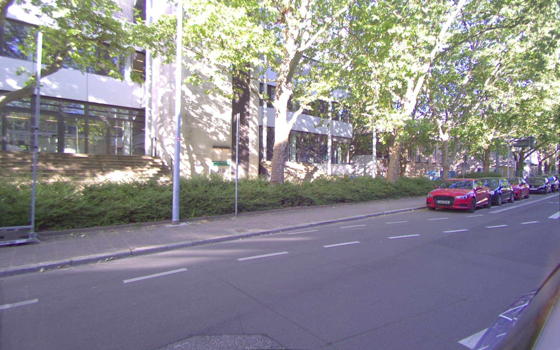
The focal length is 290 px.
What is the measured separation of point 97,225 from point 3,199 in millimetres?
1834

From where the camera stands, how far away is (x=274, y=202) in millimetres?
10583

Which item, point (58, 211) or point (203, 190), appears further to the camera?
point (203, 190)

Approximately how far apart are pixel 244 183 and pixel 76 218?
5394 millimetres

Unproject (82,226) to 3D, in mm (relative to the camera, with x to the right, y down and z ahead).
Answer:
(-4573, 1234, 6820)

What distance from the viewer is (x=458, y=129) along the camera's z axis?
76.8ft

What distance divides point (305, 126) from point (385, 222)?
69.3ft

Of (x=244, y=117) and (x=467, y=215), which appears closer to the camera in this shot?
(x=467, y=215)

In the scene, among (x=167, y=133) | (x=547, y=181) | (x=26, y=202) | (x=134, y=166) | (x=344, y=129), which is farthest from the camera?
(x=344, y=129)

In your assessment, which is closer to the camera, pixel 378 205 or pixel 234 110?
pixel 378 205

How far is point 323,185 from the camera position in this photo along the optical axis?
1350 cm

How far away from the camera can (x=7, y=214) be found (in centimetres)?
603

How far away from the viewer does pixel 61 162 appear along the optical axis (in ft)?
41.9

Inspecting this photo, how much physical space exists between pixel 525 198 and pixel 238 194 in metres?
19.5

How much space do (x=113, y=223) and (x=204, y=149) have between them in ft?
34.1

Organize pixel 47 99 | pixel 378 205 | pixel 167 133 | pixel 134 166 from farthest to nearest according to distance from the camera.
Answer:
pixel 47 99 > pixel 167 133 > pixel 134 166 > pixel 378 205

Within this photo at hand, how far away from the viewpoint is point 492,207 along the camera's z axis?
13.7 meters

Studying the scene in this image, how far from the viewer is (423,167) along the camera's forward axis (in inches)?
2082

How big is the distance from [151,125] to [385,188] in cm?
1405

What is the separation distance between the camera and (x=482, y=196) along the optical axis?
12715 mm

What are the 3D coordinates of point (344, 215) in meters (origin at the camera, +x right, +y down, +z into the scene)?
(2.41, 1.48, 10.22)

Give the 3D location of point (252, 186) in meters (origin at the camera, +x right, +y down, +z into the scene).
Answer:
(-0.90, 0.54, 10.78)

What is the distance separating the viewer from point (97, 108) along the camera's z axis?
22.2m
